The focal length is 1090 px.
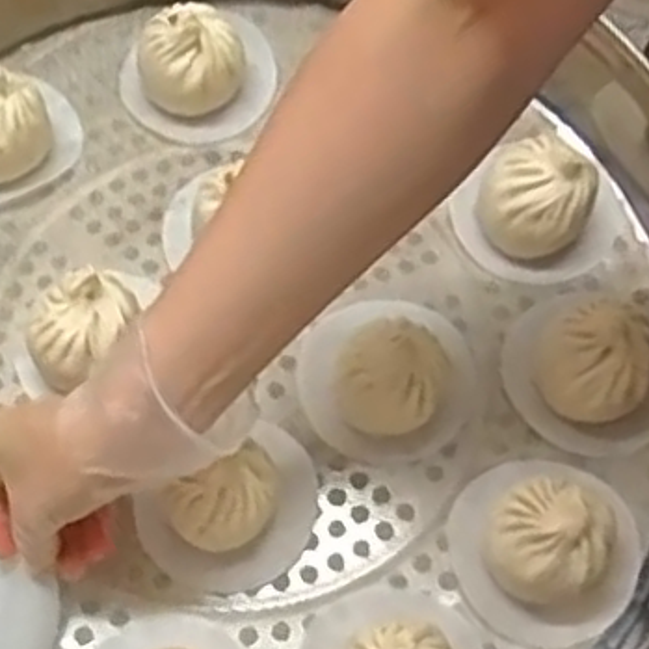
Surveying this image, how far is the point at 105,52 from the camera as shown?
698 mm

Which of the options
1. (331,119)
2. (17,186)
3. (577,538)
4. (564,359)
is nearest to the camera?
(331,119)

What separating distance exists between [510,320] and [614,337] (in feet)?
0.234

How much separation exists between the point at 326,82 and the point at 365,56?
0.017m

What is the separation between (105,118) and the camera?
669 millimetres

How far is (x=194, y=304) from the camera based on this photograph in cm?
43.8

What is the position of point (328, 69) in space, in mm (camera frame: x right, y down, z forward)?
(1, -95, 411)

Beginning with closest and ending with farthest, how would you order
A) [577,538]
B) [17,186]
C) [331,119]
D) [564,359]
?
[331,119] → [577,538] → [564,359] → [17,186]

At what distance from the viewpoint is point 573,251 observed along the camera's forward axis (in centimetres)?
63.8

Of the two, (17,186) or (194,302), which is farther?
(17,186)

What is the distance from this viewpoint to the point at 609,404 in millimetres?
568

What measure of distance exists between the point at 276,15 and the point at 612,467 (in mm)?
350

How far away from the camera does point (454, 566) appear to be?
561 millimetres

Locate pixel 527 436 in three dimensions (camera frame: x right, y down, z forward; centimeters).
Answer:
(10.8, 6.0, 59.3)

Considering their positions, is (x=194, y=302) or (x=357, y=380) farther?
(x=357, y=380)

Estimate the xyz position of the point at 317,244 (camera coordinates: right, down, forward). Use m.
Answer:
(-0.003, -0.032, 0.436)

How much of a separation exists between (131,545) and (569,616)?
0.225 m

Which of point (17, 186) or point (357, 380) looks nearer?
point (357, 380)

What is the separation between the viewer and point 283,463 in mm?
573

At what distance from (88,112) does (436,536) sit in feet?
1.082

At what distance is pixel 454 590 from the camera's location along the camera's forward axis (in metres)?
0.559

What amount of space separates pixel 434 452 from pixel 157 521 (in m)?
0.154

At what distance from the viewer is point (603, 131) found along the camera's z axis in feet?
2.207
